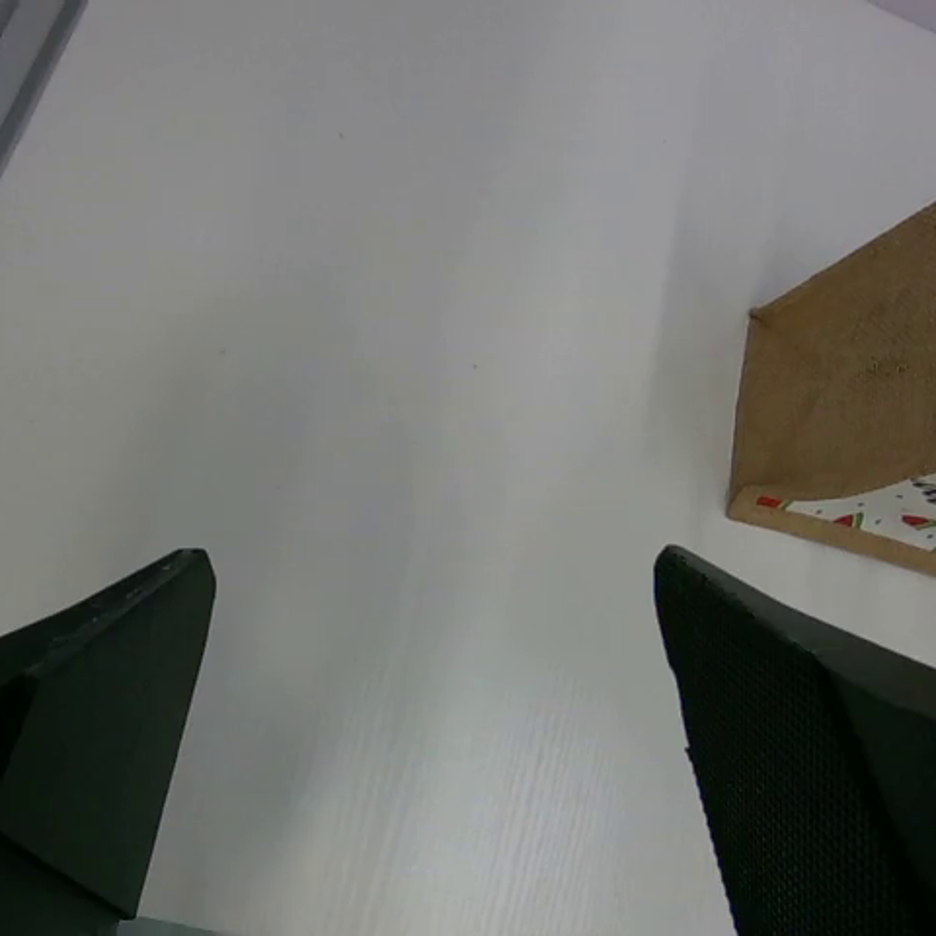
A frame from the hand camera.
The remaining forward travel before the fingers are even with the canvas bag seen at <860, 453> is 6.2 inches.
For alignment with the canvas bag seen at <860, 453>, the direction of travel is right.
